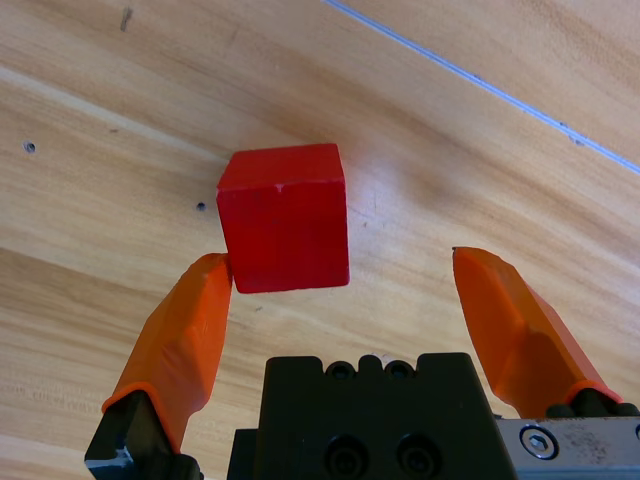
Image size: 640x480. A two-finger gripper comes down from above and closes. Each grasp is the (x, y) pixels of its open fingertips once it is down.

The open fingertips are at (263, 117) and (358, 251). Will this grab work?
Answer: Yes

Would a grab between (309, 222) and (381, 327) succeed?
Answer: No

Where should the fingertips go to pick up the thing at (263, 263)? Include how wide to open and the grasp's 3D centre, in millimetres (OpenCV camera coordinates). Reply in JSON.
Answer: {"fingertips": [[212, 210], [370, 194]], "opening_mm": 62, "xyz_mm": [-11, -16, 154]}

